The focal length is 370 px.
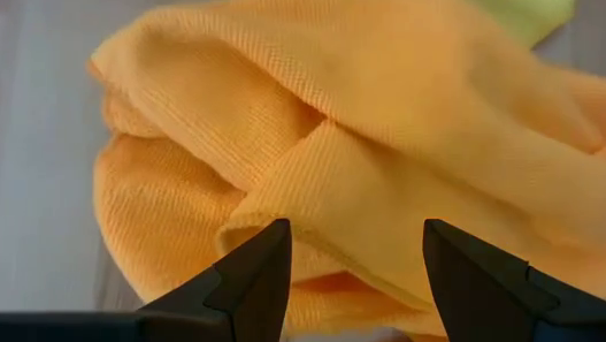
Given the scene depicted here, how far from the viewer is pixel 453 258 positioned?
0.084m

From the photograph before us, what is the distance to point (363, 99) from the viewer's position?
0.137m

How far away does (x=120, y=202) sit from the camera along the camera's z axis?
149 millimetres

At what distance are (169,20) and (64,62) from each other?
0.230 ft

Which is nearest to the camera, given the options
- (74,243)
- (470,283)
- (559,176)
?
(470,283)

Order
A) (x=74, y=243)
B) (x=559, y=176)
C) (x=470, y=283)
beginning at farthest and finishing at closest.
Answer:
(x=74, y=243) > (x=559, y=176) > (x=470, y=283)

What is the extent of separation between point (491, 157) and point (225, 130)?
3.77 inches

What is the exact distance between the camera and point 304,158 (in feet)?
0.423

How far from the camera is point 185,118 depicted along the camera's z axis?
137mm

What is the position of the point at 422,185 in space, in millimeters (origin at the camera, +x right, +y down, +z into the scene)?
(45, 6, 138)

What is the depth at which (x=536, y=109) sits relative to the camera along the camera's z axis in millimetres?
145

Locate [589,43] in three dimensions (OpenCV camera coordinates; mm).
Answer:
(145, -65, 178)

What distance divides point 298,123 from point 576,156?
10.7 cm

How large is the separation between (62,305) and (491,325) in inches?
6.64

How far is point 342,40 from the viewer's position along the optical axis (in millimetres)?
144

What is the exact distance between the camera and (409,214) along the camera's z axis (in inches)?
5.45

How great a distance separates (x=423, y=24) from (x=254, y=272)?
115 millimetres

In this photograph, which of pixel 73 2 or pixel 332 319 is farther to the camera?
pixel 73 2

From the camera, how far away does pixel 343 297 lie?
140 mm

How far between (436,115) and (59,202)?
0.160 metres

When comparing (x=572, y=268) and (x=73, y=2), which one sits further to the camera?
(x=73, y=2)

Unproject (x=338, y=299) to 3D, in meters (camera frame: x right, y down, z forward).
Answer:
(0.014, 0.048, 0.139)
